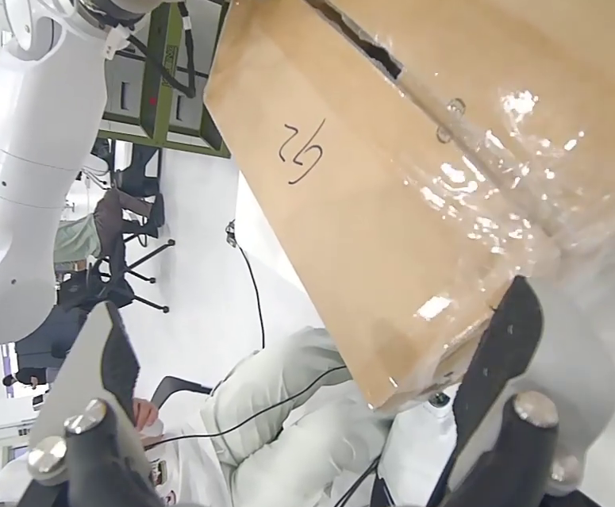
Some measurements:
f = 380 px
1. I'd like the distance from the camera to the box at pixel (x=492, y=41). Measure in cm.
13.3 cm
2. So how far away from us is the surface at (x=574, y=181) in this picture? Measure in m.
0.109 m
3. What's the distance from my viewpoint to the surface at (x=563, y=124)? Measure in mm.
112 mm
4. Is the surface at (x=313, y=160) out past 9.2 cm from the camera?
Yes
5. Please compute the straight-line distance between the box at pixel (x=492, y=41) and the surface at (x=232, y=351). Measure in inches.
78.8 in
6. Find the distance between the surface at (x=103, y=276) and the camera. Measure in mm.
2718 mm
